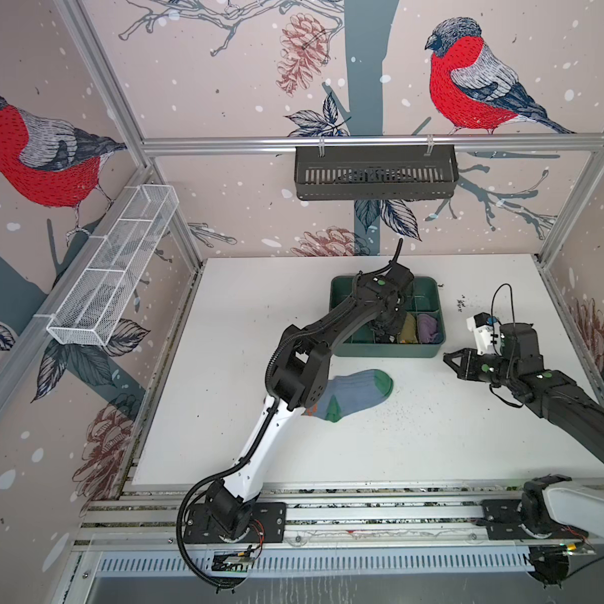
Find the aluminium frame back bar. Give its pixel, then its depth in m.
(595, 145), 0.919 m
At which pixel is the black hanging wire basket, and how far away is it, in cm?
(336, 176), 107.3 cm
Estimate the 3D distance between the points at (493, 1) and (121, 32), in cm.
130.9
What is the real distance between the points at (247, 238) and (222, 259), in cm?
12.9
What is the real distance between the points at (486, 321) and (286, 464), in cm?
55.5
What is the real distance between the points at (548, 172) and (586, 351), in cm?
52.3
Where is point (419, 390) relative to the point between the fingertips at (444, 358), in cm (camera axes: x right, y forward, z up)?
-4.7, 7.4, -9.7
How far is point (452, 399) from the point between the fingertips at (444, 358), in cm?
13.4
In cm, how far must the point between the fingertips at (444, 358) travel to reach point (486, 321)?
13.8
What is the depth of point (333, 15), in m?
0.77
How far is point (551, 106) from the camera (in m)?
0.90
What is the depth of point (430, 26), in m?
0.79
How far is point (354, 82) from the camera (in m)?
0.86
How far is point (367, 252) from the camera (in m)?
1.25
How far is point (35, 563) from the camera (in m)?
0.66
